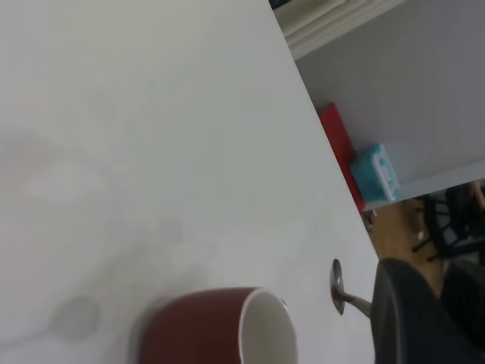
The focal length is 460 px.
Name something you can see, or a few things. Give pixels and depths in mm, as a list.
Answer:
- blue spoon (339, 287): 667 mm
- teal box (376, 171): 1469 mm

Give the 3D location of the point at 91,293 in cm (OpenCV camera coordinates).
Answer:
(-10.5, 7.1, 31.4)

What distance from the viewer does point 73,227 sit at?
31.7 centimetres

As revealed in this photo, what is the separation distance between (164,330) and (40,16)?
0.247m

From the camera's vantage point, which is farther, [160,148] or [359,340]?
[359,340]

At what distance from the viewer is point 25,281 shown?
278 mm

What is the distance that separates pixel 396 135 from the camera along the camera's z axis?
4.788 ft

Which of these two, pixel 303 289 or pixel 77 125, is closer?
pixel 77 125

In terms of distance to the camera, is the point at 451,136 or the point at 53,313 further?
the point at 451,136

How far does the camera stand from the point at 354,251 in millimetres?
764

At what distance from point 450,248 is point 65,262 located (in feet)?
15.405

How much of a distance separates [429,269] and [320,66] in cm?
363.1

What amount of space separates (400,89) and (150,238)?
3.885ft

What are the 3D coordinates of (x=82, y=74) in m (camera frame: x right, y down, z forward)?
(-0.129, -0.089, 0.367)

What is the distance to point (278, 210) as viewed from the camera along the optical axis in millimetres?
579

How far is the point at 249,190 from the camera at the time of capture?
0.533 metres

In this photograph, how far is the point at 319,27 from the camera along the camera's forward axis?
1061 mm

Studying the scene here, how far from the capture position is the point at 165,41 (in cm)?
47.9
